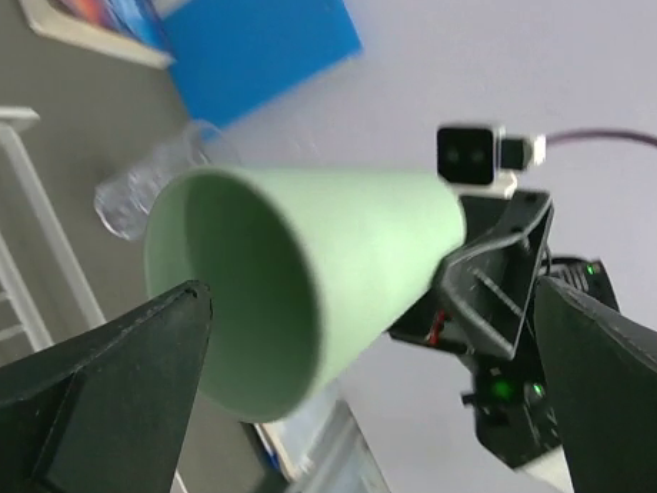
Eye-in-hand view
Operator: what is distance of the spot at pixel (542, 373) to the camera
(1) 71 centimeters
(2) 39 centimeters
Robot: 2
Operator: Which is farther out, the spot at pixel (459, 266) or the spot at pixel (540, 122)?
(1) the spot at pixel (459, 266)
(2) the spot at pixel (540, 122)
Robot: 2
Operator: For my depth test, please say which of the spot at pixel (213, 36) and the spot at pixel (582, 0) is the farther object.
(1) the spot at pixel (213, 36)
(2) the spot at pixel (582, 0)
Robot: 1
Operator: What is the distance between the spot at pixel (542, 373) and the spot at pixel (213, 36), measured point to point?
(1) 139 centimeters
(2) 66 centimeters
Robot: 2
Operator: What's the camera depth reading for the spot at pixel (353, 252)?
(1) 19 centimeters
(2) 7 centimeters
(3) 11 centimeters
Robot: 1
